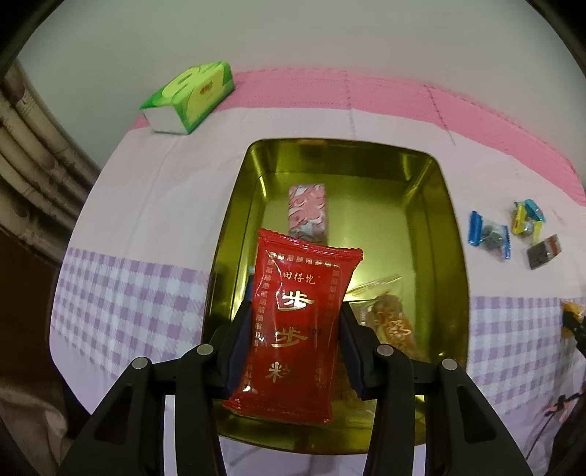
Find the depth of the surface at (452, 168).
0.219 m
Where in the image do you see a shiny gold rectangular tin, and how far from the camera (in m)?
(451, 256), 0.147 m
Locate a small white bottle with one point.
No small white bottle in view, so I can't say.
Tell me the distance between the glossy red snack packet at pixel (299, 326) and the surface at (289, 246).
0.044 m
